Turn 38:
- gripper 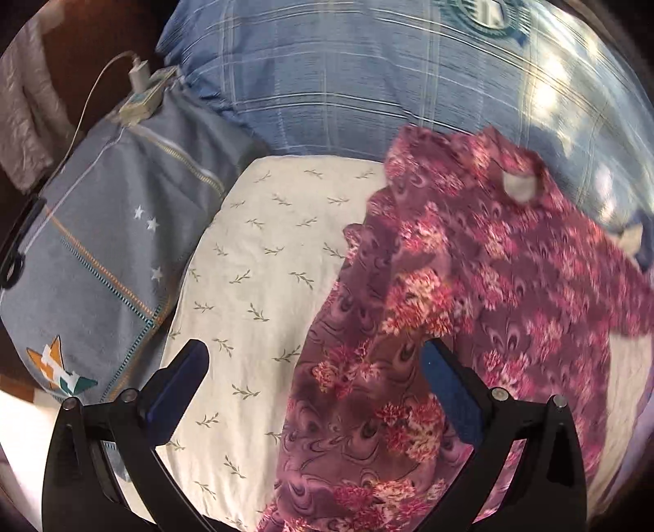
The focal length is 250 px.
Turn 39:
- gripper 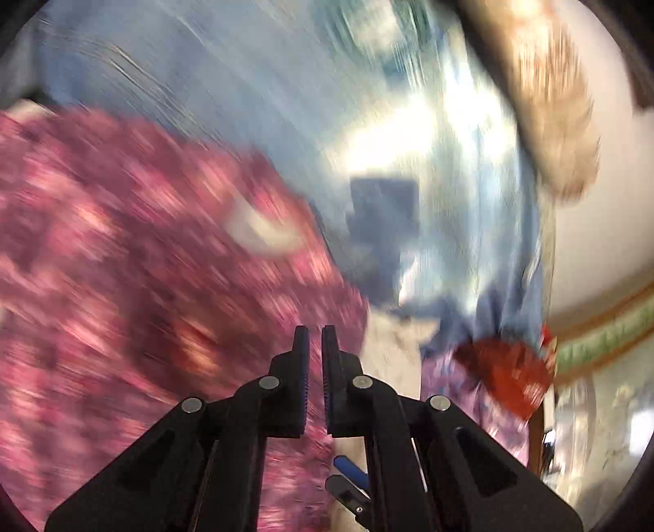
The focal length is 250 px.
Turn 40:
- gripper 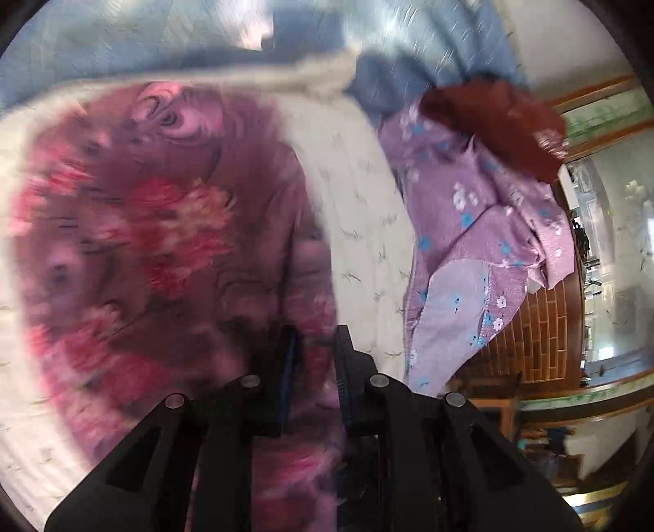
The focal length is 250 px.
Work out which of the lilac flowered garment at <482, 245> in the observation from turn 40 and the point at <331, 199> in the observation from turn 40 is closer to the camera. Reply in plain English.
The point at <331, 199> in the observation from turn 40, by the look of it.
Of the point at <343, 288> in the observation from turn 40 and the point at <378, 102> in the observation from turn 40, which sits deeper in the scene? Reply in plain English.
The more distant is the point at <378, 102> in the observation from turn 40.
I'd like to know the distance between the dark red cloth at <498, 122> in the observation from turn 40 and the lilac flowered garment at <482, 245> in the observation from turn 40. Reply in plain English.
Looks like 8.9 inches.
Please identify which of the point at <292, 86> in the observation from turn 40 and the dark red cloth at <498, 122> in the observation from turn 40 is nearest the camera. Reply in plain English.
Pretty sure it's the point at <292, 86> in the observation from turn 40.
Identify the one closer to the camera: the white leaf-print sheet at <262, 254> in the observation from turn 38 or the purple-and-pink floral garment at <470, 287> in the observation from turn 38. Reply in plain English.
The purple-and-pink floral garment is nearer.
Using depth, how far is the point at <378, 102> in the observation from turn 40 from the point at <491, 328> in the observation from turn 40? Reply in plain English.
I get 16.4 inches.
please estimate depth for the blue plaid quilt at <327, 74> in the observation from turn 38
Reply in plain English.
About 9.1 inches.
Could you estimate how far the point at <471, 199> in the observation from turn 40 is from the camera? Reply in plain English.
Approximately 13.0 inches.
